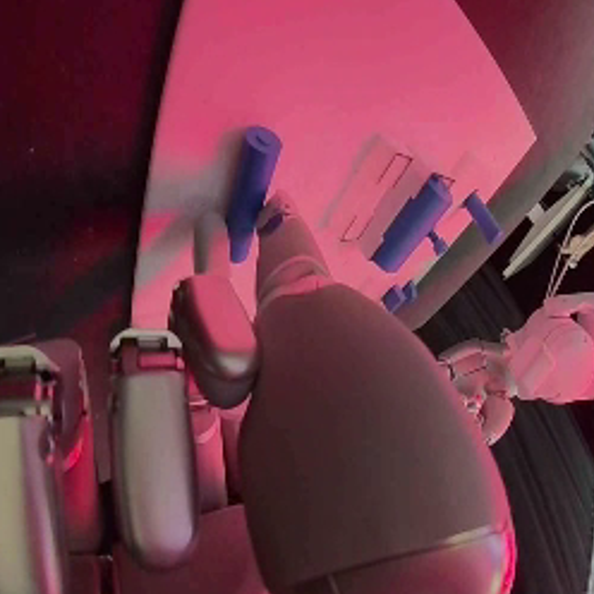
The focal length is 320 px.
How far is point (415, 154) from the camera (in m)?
0.182
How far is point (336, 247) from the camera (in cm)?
21.7
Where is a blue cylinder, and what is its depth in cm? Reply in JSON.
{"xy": [417, 216], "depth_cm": 18.5}
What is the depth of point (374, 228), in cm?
19.7
